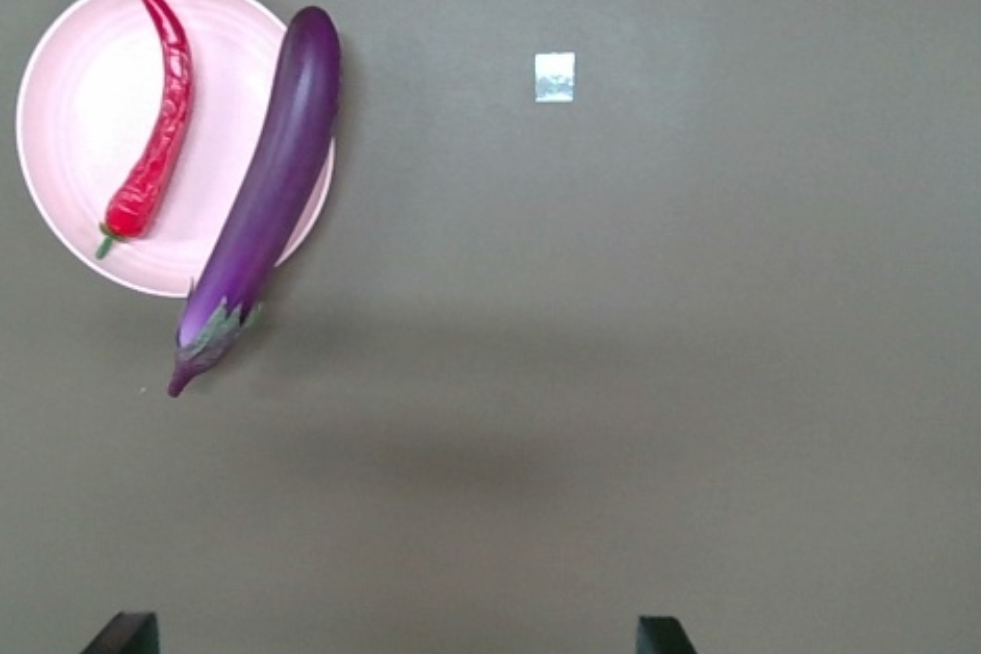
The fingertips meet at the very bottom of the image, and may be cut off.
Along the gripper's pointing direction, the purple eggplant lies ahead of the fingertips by 0.32 m.
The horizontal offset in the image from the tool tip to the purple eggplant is 0.09 m to the left.
